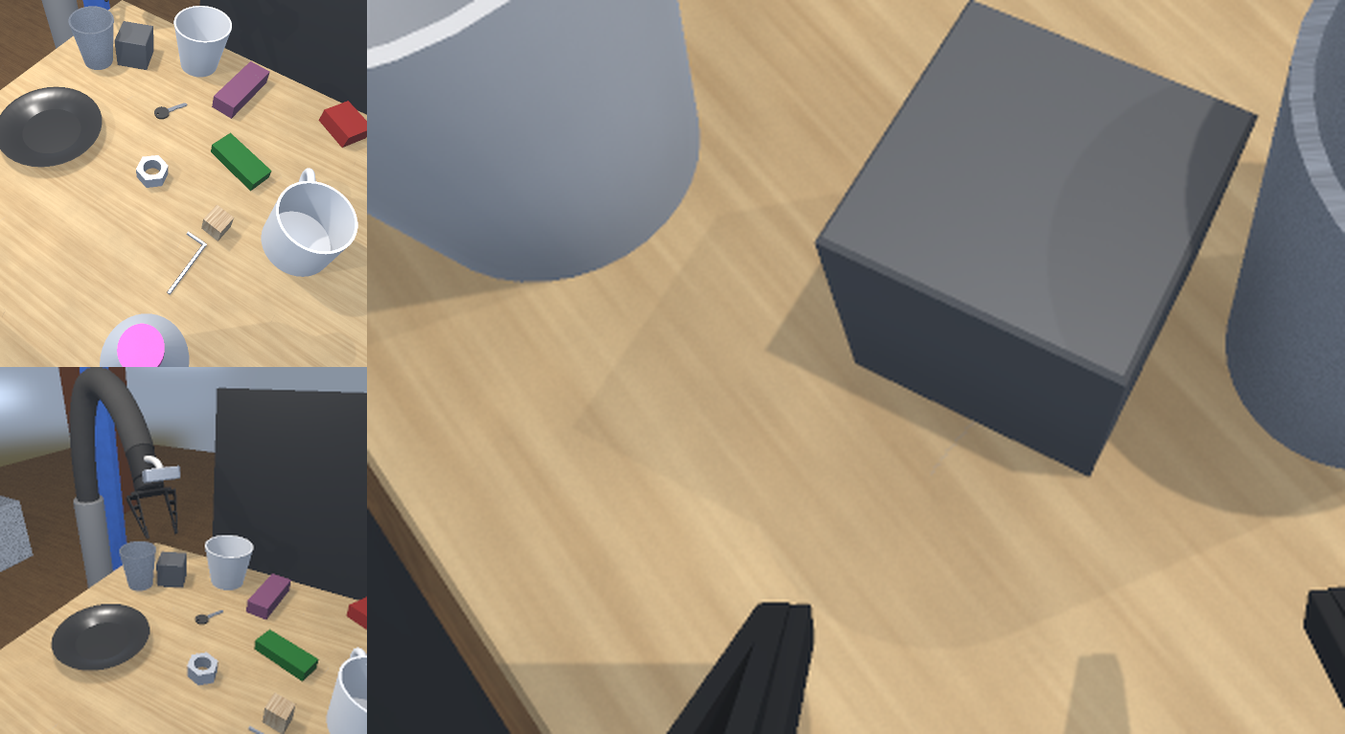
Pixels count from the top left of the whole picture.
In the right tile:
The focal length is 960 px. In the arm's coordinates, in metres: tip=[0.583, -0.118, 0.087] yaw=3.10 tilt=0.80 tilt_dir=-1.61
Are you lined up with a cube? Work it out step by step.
Cube: pixel (1029, 230)
Spot straight below the gripper: (1031, 661)
Offset right in the picture ≈ 0.001 m
Offset up in the picture ≈ 0.059 m
Picture right, in the arm's axes = (cos(yaw), sin(yaw)) = (cos(3.10), sin(3.10)) = (-0.999, 0.042)
Picture up, in the arm's axes = (-sin(yaw), cos(yaw)) = (-0.042, -0.999)
Move = offset right × picture right + offset up × picture up = 0.001 × (-0.999, 0.042) + 0.059 × (-0.042, -0.999) = (-0.003, -0.059) m
Target = tip + move = (0.583, -0.118) + (-0.003, -0.059) = (0.580, -0.177) m
Length of the move = √((-0.003)² + (-0.059)²) = 0.059 m
Lined up (within 0.02 m)? 0.059 ≥ 0.02, so no
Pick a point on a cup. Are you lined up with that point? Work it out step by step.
Cup: pixel (463, 106)
Spot straight below the gripper: (1031, 661)
Offset right in the picture ≈ -0.079 m
Offset up in the picture ≈ 0.073 m
Picture right, in the arm's axes = (cos(yaw), sin(yaw)) = (cos(3.10), sin(3.10)) = (-0.999, 0.042)
Picture up, in the arm's axes = (-sin(yaw), cos(yaw)) = (-0.042, -0.999)
Move = offset right × picture right + offset up × picture up = -0.079 × (-0.999, 0.042) + 0.073 × (-0.042, -0.999) = (0.076, -0.076) m
Target = tip + move = (0.583, -0.118) + (0.076, -0.076) = (0.659, -0.194) m
Length of the move = √(0.076² + (-0.076)²) = 0.107 m
Lined up (within 0.02 m)? 0.107 ≥ 0.02, so no
